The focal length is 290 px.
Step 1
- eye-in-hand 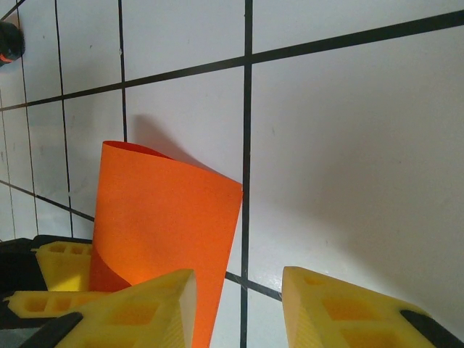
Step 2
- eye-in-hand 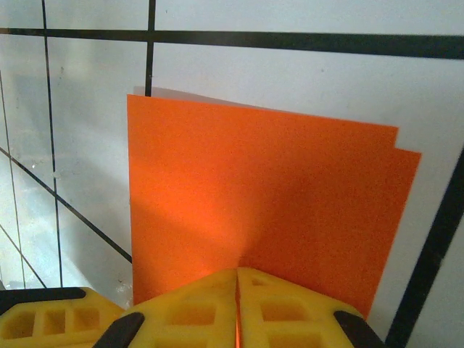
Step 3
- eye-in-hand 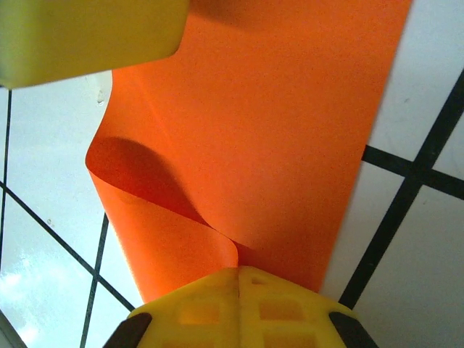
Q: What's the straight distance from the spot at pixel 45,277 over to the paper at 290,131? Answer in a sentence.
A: I'd say 0.171 m.
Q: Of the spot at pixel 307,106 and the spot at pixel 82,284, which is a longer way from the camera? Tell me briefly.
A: Looks like the spot at pixel 82,284.
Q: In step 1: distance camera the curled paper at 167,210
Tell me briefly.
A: Close to 0.150 m.
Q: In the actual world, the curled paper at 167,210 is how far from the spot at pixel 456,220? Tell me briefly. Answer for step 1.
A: roughly 0.120 m
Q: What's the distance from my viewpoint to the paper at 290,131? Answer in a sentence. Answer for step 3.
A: I'd estimate 0.081 m.
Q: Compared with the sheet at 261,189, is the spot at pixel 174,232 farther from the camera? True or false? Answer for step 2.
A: True
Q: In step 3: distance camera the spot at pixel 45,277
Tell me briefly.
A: Around 0.169 m.
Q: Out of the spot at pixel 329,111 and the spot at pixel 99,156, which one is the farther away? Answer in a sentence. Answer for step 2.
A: That would be the spot at pixel 99,156.
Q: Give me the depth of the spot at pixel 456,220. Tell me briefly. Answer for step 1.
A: Somewhere near 0.081 m.
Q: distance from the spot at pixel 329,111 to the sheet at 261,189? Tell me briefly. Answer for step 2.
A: approx 0.028 m
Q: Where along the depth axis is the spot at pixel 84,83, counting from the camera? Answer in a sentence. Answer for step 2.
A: Its depth is about 0.141 m.
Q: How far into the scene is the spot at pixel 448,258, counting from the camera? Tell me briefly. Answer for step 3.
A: Maybe 0.065 m.
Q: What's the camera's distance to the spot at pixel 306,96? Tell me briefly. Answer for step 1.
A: Around 0.106 m.
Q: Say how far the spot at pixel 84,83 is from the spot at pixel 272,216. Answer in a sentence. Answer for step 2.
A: I get 0.118 m.
